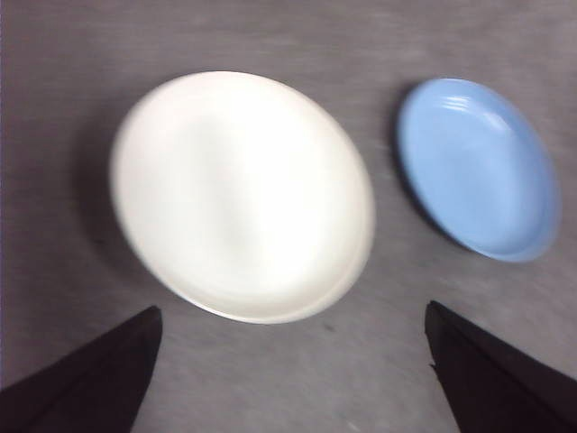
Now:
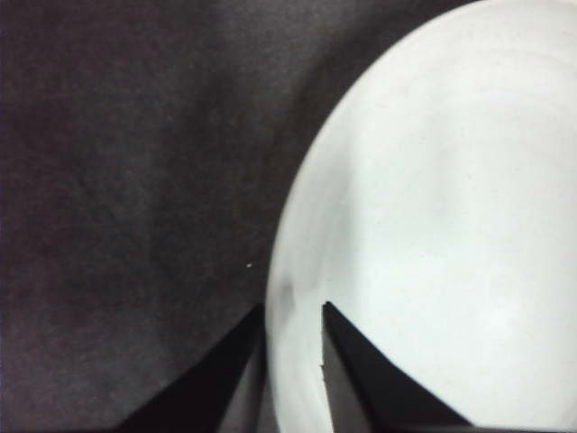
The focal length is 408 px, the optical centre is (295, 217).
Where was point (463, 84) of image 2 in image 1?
[217, 109]
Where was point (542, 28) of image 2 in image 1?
[246, 87]
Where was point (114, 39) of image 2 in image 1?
[66, 100]
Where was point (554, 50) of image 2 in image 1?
[255, 95]
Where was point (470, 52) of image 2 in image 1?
[216, 97]
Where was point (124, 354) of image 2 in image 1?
[70, 224]
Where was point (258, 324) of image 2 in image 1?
on the gripper
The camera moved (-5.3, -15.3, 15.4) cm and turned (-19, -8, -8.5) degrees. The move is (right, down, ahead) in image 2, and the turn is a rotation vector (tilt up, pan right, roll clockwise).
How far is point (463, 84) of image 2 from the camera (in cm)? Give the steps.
In image 1: (217, 109)
Lens distortion: small
Corrected for the turn = (217, 109) rotated by (19, 8, 8.5) degrees = (298, -61)
Parallax in x = 298 - 463 = -165 px
Pixels from centre = 298 - 295 = 3 px
Depth = (focal length × move right - pixels from centre × move ahead) / parallax = (408 × (-5.3) - 3 × 15.4) / (-165) = (-2162.4 - 46.2) / (-165) = -2208.6 / (-165) = 13.4 cm
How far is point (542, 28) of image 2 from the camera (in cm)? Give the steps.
In image 1: (246, 87)
Lens distortion: small
Corrected for the turn = (246, 87) rotated by (19, 8, 8.5) degrees = (334, -88)
Parallax in x = 334 - 542 = -208 px
Pixels from centre = 334 - 295 = 39 px
Depth = (focal length × move right - pixels from centre × move ahead) / parallax = (408 × (-5.3) - 39 × 15.4) / (-208) = (-2162.4 - 600.6) / (-208) = -2763 / (-208) = 13.3 cm
